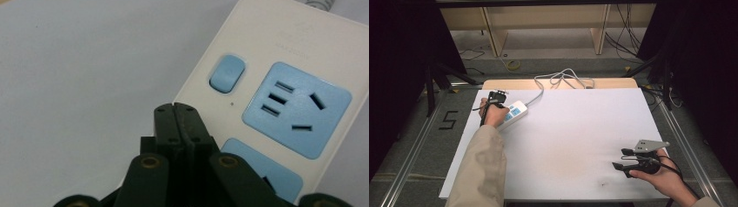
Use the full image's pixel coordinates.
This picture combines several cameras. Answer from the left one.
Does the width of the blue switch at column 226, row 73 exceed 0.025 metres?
No.
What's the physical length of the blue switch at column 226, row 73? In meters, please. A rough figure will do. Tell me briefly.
0.02 metres.
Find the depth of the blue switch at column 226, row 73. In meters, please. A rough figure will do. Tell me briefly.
The blue switch at column 226, row 73 sits about 0.11 metres away.
